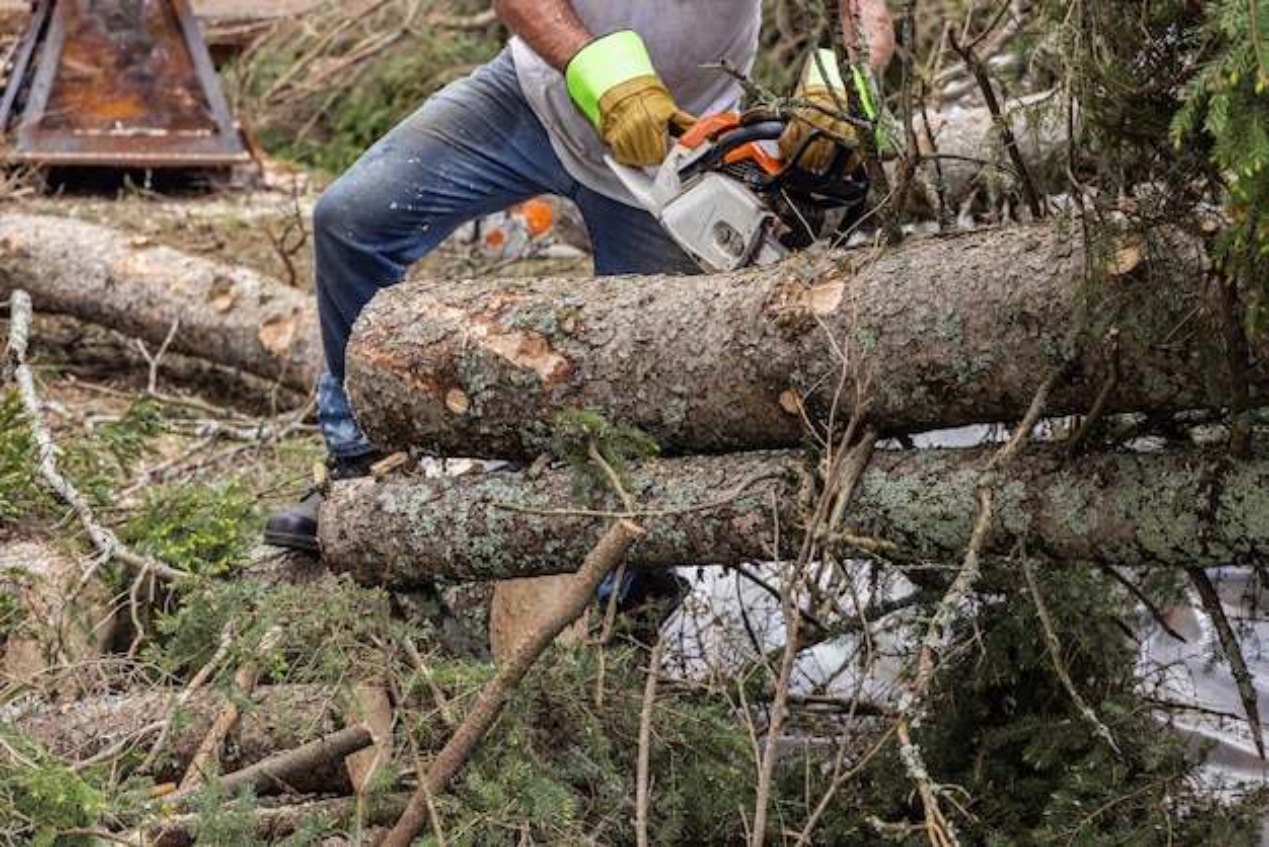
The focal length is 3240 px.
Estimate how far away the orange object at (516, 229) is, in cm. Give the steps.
Opposite edges: (479, 247), (554, 218)
True size ≈ 32.3 cm
Size in the image = √((554 − 479)² + (247 − 218)²) = 80 px
Distance = focal length × true size ÷ size in the image = 3240 × 32.3 ÷ 80 = 1308.1 cm
